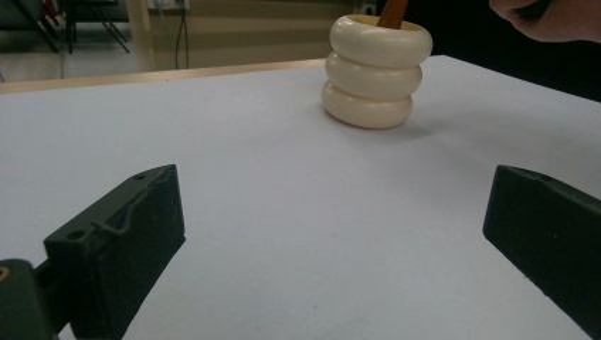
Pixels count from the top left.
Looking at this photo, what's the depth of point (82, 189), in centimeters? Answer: Roughly 21 centimeters
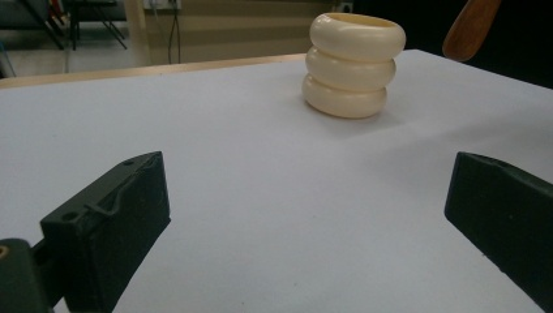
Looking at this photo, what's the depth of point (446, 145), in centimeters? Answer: Roughly 30 centimeters
